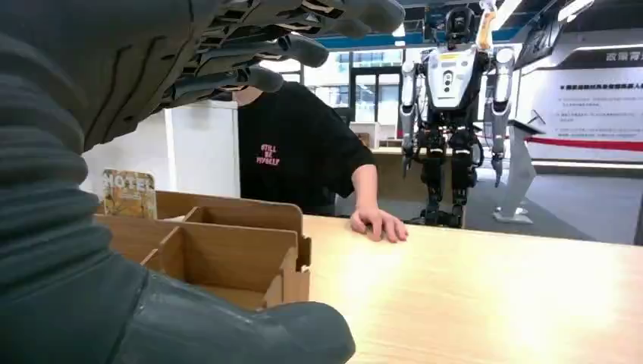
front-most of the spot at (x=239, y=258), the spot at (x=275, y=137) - the spot at (x=239, y=258)
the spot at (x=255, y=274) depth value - 26.2 cm
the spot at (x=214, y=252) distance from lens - 26.2 cm
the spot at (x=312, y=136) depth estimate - 96.4 cm
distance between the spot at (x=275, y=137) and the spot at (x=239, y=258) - 74.0 cm
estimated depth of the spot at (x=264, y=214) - 27.6 cm
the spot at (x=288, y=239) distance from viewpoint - 24.9 cm
